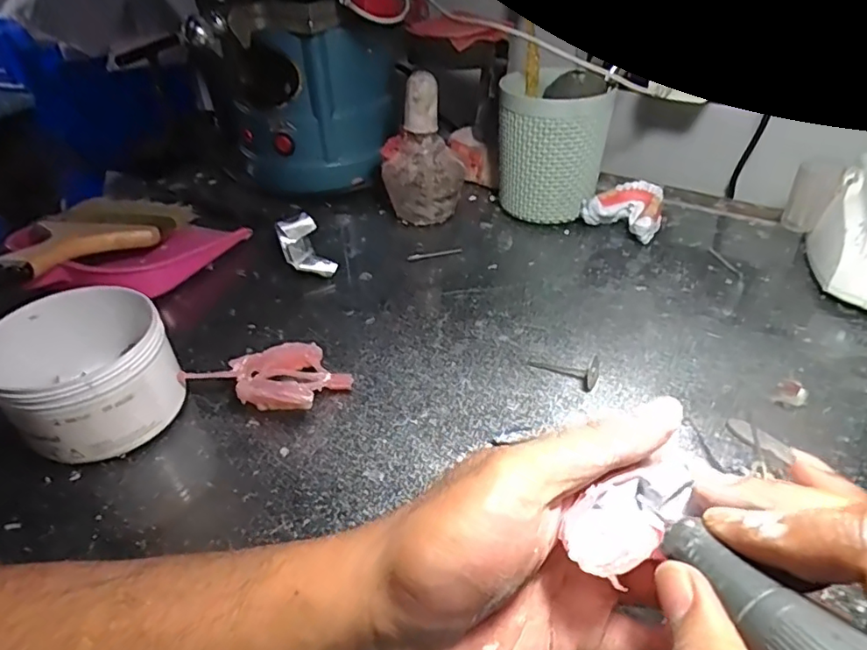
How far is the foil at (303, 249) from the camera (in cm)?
47.2
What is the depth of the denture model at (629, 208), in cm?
50.1
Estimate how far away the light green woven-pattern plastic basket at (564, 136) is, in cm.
50.7
